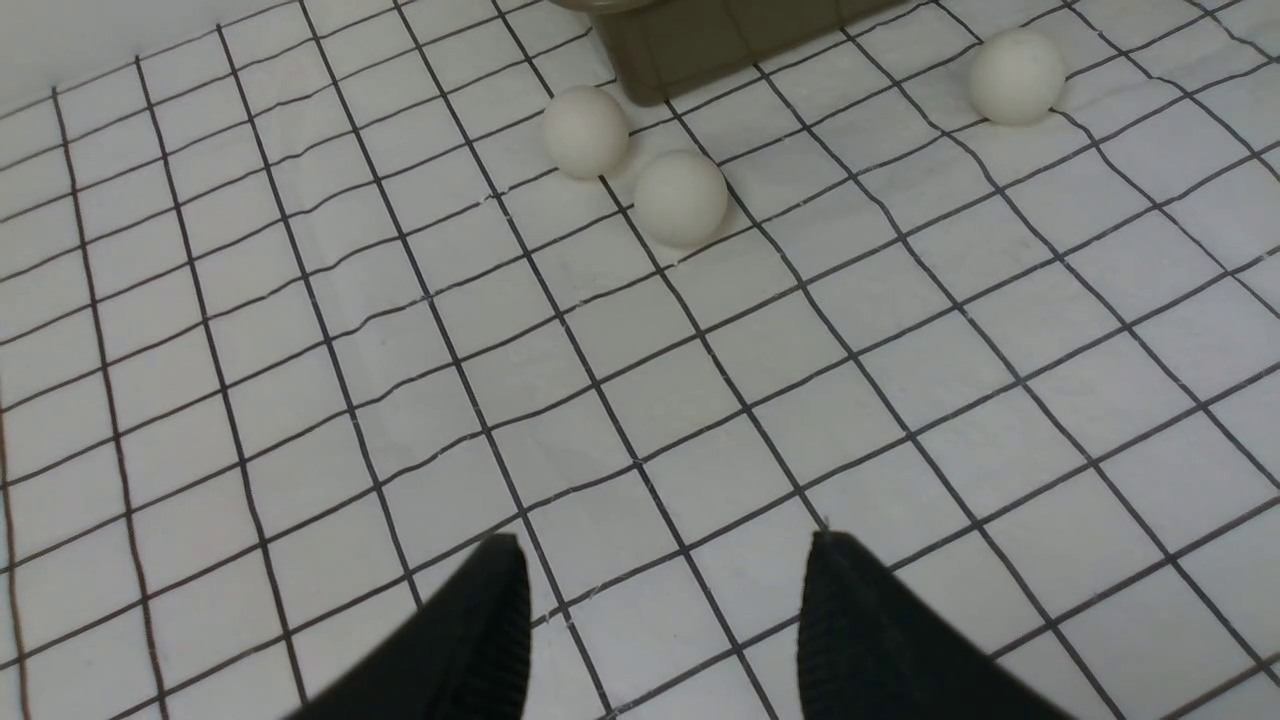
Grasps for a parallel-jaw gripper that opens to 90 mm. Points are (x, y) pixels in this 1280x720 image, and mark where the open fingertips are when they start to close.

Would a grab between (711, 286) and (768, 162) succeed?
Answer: No

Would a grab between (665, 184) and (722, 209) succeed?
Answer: No

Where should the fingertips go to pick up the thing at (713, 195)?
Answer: [[620, 204], [747, 218]]

